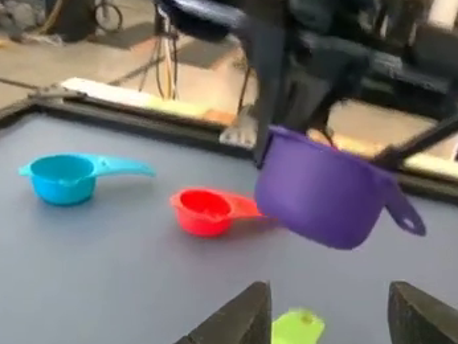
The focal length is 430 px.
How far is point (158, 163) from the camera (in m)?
0.56
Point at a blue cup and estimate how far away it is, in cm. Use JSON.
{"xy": [64, 173], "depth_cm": 46.1}
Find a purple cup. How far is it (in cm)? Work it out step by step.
Location: (324, 192)
Edges: (323, 244), (357, 157)
Span in the image = √((357 - 323)² + (244 - 157)²) = 93 px
True span ≈ 4.5 cm
Distance = focal length · true span / span in the image = 430 · 4.5 / 93 = 20.8 cm
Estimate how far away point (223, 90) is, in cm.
317.2
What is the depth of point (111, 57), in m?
3.56
